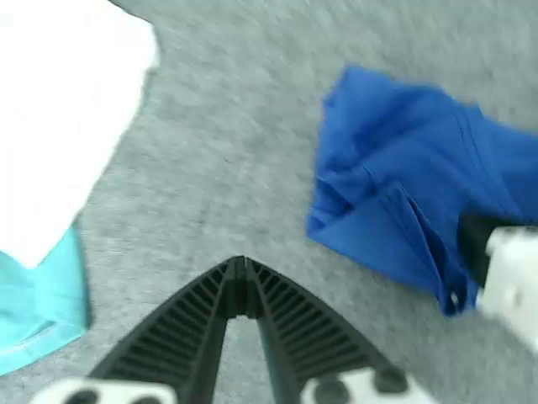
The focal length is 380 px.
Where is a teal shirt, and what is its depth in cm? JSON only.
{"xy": [34, 303], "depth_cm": 27.0}
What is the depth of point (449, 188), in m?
0.272
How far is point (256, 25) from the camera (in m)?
0.289
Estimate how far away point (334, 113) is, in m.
0.265
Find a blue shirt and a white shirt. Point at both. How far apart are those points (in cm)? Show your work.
Blue shirt: pixel (403, 194), depth ≈ 26.1 cm
White shirt: pixel (59, 109), depth ≈ 27.3 cm
Difference across the image ≈ 25.1 cm
Depth difference = 27.3 - 26.1 = 1.2 cm
Distance = √(difference across the image² + depth difference²) = √(25.1² + 1.2²) = 25.1 cm
